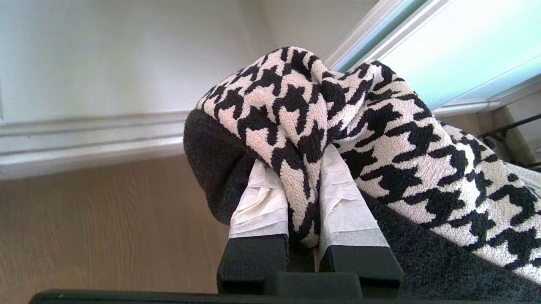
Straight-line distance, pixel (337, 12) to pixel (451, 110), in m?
My estimate is 0.887 metres.

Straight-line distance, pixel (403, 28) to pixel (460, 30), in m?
My estimate is 0.142 metres.

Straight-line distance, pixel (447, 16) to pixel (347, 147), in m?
My estimate is 0.532 metres.

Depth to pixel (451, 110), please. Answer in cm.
Somewhere near 124.1 centimetres.

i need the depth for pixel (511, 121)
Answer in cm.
Approximately 140.6 centimetres.

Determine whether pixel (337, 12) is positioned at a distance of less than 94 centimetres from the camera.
Yep

